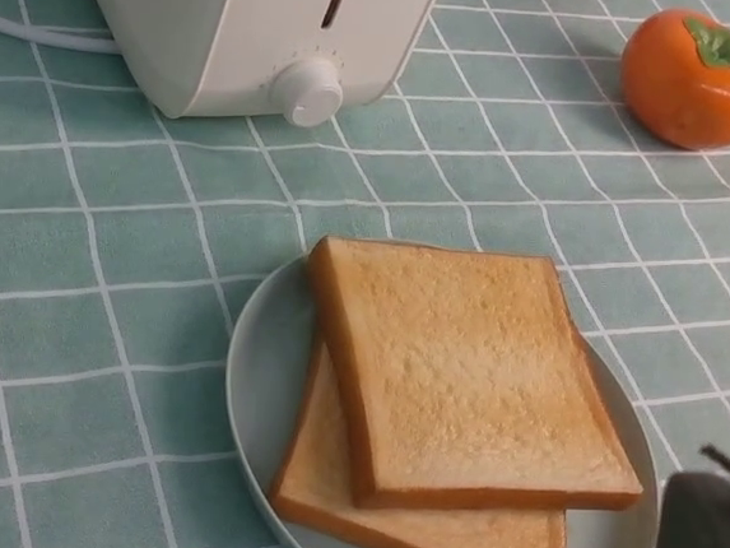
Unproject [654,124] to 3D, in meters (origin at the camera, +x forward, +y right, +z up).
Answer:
(0.675, 0.166, 0.086)

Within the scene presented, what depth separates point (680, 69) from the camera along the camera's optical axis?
64.4 centimetres

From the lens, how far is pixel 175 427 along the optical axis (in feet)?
1.387

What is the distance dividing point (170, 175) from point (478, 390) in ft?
0.544

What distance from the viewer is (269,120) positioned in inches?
21.95

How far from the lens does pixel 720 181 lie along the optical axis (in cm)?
69.6

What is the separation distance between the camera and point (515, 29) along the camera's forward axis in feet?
2.317

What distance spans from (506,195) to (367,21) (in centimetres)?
14.4

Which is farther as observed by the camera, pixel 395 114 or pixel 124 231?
pixel 395 114

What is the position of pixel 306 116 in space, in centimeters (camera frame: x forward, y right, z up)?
(51.6, -2.6, 7.1)

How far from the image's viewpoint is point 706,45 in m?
0.640

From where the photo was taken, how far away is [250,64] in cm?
48.9

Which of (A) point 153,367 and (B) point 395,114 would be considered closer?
(A) point 153,367

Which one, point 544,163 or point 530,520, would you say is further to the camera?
point 544,163

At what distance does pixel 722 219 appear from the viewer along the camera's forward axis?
2.195 ft

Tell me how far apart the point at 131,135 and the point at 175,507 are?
7.13 inches

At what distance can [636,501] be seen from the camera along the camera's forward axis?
1.512 ft

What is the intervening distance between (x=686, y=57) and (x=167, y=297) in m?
0.340

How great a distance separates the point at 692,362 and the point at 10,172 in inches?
13.29

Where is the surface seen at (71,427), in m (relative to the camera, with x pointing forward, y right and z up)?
(0.402, -0.104, -0.054)

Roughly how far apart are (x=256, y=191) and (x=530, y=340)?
0.463ft
